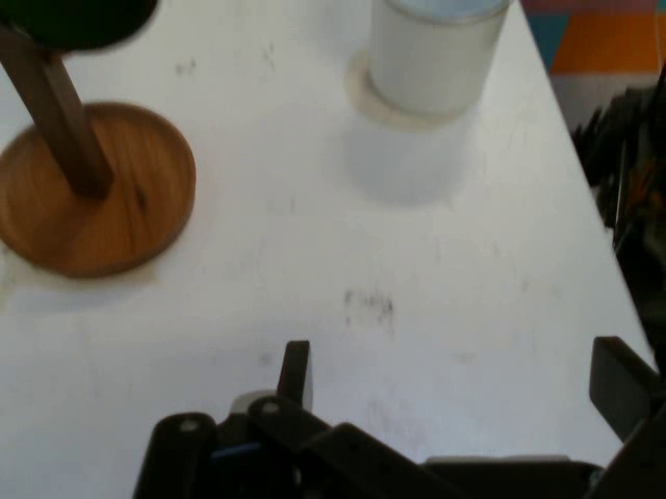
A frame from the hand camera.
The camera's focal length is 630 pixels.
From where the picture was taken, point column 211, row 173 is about 48.3 cm away.
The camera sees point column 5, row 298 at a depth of 42.9 cm.
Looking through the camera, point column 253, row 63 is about 54.3 cm away.
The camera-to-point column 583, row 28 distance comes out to 122.8 cm.
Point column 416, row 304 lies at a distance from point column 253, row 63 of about 26.1 cm.
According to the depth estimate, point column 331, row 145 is 49.9 cm from the camera.
